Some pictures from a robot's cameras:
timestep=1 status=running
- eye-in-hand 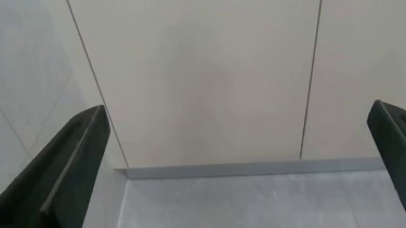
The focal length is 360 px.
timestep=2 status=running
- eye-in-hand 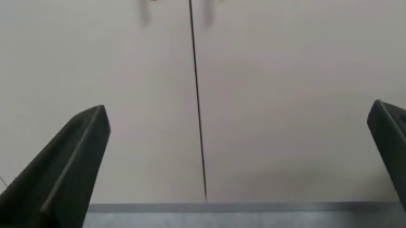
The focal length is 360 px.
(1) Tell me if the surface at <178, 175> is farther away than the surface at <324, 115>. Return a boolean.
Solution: True
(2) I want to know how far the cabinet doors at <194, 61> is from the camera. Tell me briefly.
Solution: The depth is 48.6 centimetres.
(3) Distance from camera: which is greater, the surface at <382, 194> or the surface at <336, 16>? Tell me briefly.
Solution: The surface at <382, 194> is further.
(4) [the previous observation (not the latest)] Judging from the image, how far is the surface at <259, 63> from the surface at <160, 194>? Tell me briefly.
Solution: Roughly 41.4 centimetres.
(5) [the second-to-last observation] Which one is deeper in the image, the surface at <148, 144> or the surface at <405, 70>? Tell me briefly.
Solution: Looks like the surface at <148, 144>.
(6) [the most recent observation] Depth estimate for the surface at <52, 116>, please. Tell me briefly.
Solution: Approximately 55.1 centimetres.
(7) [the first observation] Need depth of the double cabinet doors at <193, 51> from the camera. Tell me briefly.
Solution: The camera is 60.4 centimetres from the double cabinet doors at <193, 51>.
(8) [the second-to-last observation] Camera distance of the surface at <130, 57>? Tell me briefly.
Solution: Roughly 60.9 centimetres.
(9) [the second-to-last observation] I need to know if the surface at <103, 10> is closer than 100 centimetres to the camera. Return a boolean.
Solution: True
